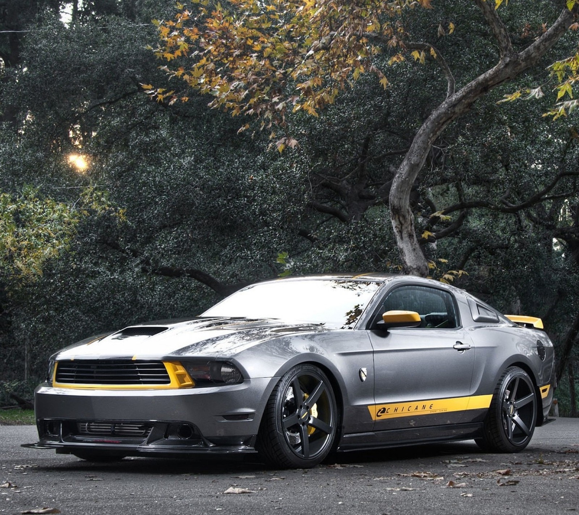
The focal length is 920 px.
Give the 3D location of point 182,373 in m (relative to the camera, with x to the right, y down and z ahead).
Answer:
(-0.68, 0.73, 5.86)

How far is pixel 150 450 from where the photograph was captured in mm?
5805

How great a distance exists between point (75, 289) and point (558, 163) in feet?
36.1

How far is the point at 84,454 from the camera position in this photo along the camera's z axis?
671 centimetres

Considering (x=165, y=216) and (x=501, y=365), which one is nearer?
(x=501, y=365)

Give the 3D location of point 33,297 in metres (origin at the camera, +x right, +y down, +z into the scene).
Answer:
(-6.10, 0.96, 21.98)

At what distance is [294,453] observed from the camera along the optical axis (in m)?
6.03

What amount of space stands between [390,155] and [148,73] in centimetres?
676

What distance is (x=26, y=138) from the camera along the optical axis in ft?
80.9

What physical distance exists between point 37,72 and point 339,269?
33.8ft

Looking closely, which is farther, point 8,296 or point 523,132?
point 8,296

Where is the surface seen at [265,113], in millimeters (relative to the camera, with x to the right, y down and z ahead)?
(-359, -2189, 13961)

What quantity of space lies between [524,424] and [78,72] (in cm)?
1757

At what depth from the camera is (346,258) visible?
693 inches

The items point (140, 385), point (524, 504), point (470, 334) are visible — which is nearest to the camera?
point (524, 504)

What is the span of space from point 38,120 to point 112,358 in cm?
1953

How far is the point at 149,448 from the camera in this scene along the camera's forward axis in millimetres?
5801

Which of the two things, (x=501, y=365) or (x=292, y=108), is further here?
(x=292, y=108)

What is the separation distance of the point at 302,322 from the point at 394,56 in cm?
877

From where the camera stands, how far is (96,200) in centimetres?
2138

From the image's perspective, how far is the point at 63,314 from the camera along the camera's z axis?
70.2 feet

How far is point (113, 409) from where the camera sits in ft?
19.4

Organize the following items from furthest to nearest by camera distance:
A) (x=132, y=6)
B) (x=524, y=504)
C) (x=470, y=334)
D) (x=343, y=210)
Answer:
(x=132, y=6) > (x=343, y=210) > (x=470, y=334) > (x=524, y=504)
